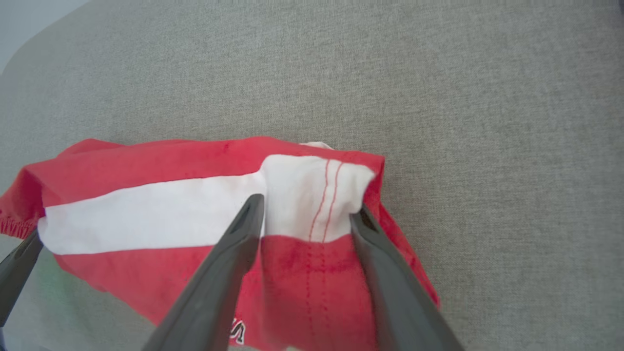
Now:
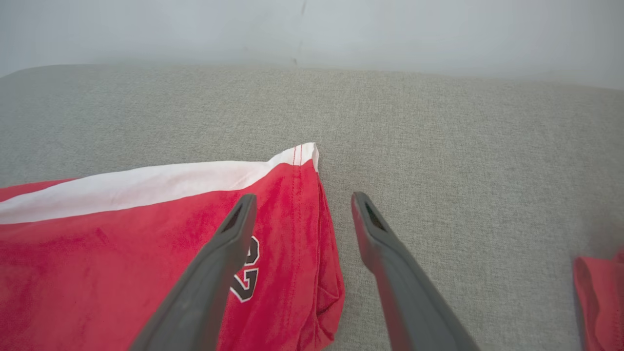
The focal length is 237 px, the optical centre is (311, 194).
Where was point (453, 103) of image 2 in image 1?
out of view
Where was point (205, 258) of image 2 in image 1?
on the gripper
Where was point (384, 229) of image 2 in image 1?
on the gripper
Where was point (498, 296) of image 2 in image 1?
[525, 14]
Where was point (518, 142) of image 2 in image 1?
out of view
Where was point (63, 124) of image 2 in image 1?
[64, 56]
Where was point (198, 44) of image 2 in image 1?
out of view
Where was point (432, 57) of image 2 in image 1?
out of view
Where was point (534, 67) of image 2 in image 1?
out of view
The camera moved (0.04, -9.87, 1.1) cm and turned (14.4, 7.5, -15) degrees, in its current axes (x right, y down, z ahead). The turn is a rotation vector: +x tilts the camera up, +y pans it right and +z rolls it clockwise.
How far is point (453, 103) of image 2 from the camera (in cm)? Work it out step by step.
In image 1: out of view, so can't triangulate
Depth ≈ 22.9 cm
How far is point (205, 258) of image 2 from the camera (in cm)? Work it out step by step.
In image 1: it moves with the camera, so can't triangulate
Depth ≈ 7.4 cm
